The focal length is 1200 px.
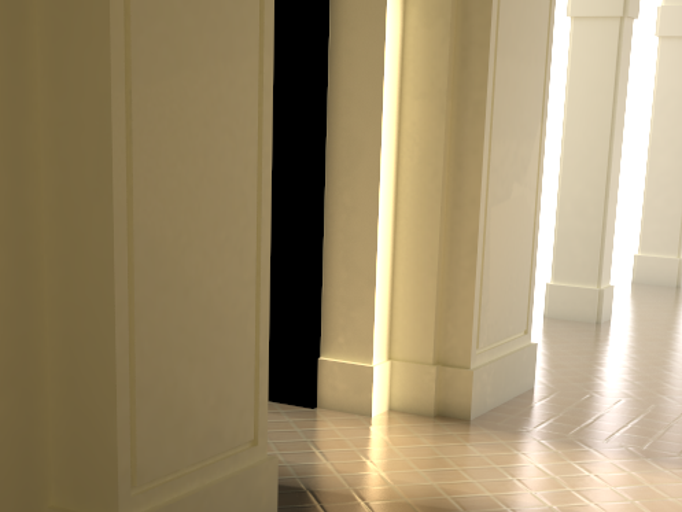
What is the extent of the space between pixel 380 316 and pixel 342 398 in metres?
0.77

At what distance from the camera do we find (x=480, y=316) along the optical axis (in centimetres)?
1002

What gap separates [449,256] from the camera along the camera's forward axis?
994 centimetres

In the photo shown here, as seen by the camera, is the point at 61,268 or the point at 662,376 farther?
the point at 662,376

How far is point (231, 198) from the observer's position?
6708 mm

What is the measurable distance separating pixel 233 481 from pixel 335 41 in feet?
13.9

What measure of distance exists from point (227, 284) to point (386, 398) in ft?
12.1

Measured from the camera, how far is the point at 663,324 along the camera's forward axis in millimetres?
14799

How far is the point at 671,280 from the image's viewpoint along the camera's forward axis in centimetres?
1807

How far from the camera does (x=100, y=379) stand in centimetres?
600

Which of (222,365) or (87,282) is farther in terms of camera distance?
(222,365)

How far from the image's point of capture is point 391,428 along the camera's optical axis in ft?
31.4

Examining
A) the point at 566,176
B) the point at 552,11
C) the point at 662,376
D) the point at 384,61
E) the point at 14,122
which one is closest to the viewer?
the point at 14,122

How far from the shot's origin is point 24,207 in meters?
5.95

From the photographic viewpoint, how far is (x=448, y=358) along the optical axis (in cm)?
1003

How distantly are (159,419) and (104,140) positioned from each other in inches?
58.1

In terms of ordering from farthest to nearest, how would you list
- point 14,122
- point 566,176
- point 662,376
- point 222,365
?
1. point 566,176
2. point 662,376
3. point 222,365
4. point 14,122

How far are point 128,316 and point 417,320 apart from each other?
172 inches

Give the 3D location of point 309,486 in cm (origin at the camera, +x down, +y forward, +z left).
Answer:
(156, 804, 21)

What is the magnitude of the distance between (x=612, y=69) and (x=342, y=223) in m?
5.79

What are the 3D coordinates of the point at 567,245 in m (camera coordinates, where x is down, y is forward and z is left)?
(-0.12, 14.87, -2.77)

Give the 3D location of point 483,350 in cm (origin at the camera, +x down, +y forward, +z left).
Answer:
(81, 1022, -122)

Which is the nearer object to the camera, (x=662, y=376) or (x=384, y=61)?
(x=384, y=61)
